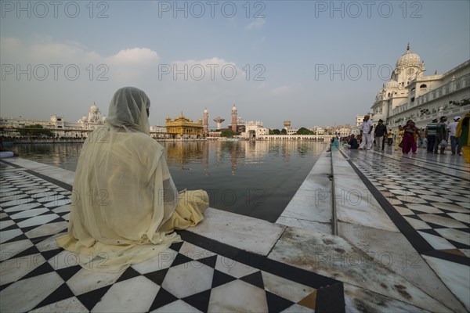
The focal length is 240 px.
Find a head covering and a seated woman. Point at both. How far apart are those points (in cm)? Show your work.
Head covering: pixel (129, 110), depth ≈ 116.8 cm
Seated woman: pixel (125, 192), depth ≈ 112.3 cm
Gap in the image plane ≈ 39.0 cm
Depth gap = 116.8 − 112.3 = 4.5 cm
Total distance = √(gap in the image plane² + depth gap²) = √(39.0² + 4.5²) = 39.3 cm
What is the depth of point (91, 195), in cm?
112.3
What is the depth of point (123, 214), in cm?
112.1
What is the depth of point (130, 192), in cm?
112.7
